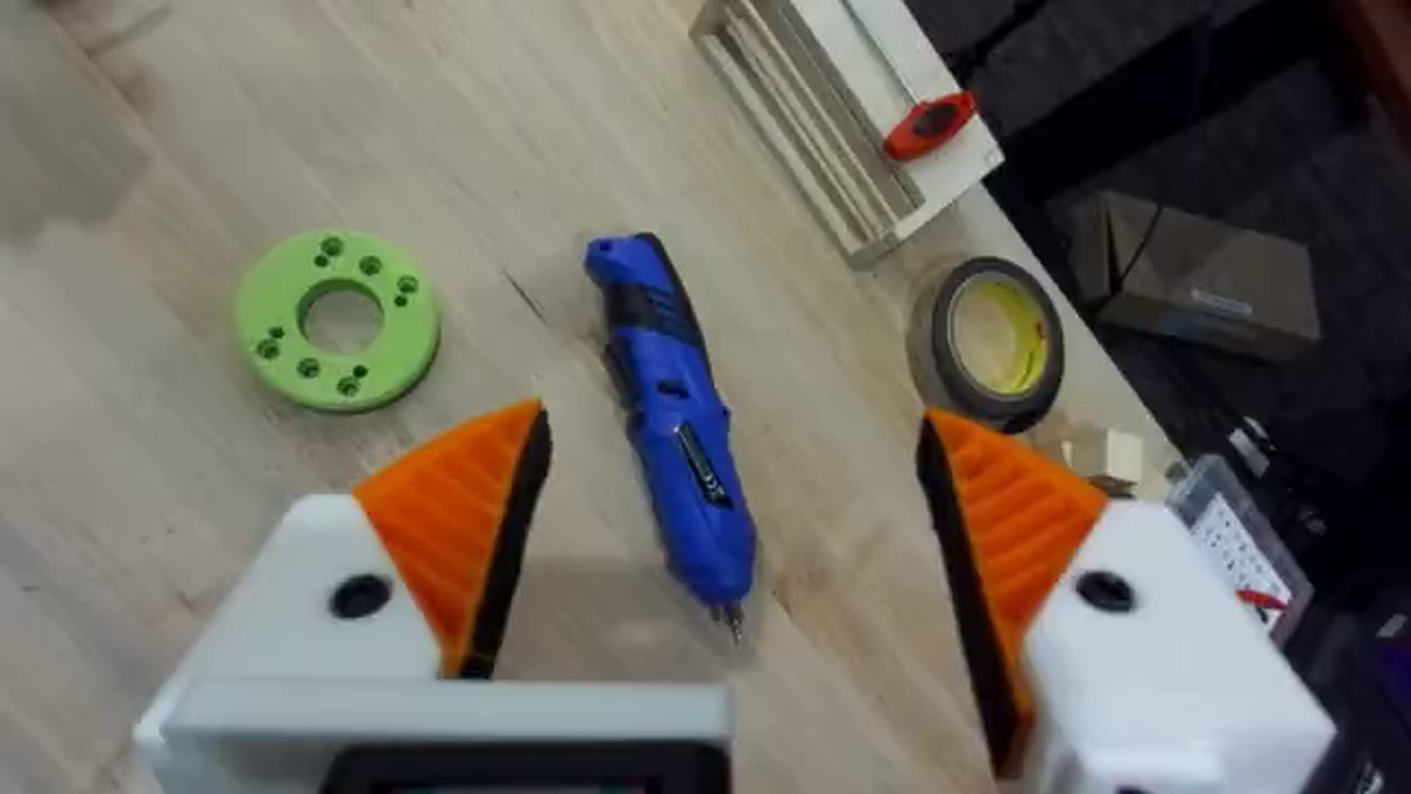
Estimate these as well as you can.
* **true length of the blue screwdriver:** 227 mm
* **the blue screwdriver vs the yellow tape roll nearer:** The blue screwdriver
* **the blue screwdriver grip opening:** 53 mm
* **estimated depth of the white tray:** 486 mm
